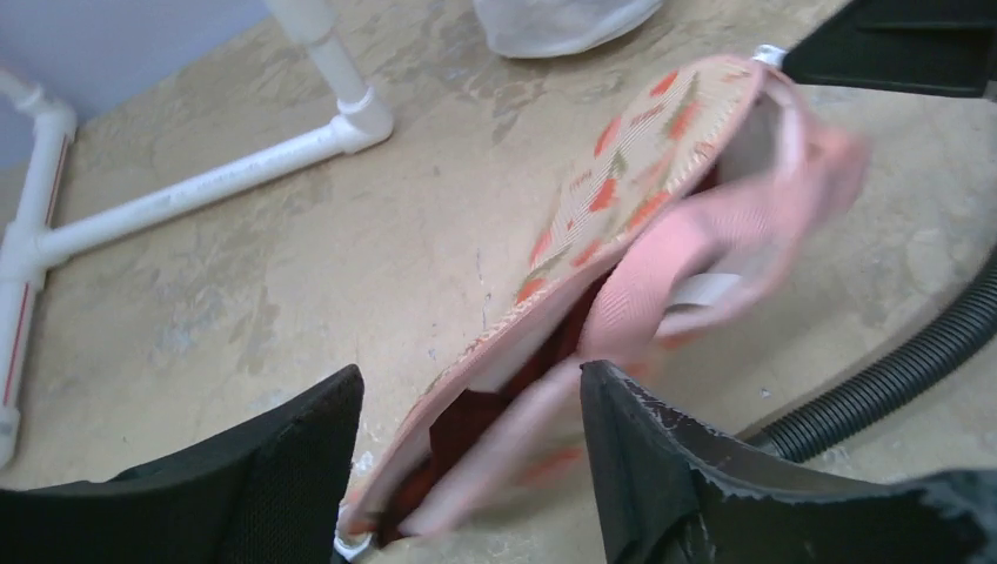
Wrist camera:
Tell me how far into the scene the black ribbed hose sits, measured from the camera. In centimeters, please. Leave out the unit.
Answer: 26.0
Tell me if the tool tip is pointed at the bag at 534,28 with no more than 2 centimetres of miss.
Answer: No
The bag at 534,28: how far in front of the fingers, along the direction the hand points? In centimeters, please. Leave out the unit.
Answer: 32.0
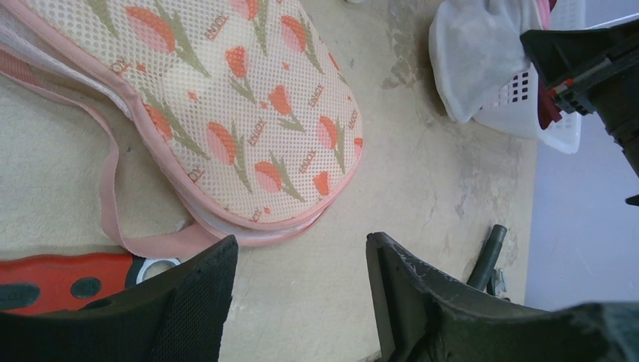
Tell me how far into the scene the basket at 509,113 sits, measured from the camera. In centimeters, please. Leave out the unit.
Answer: 46.3
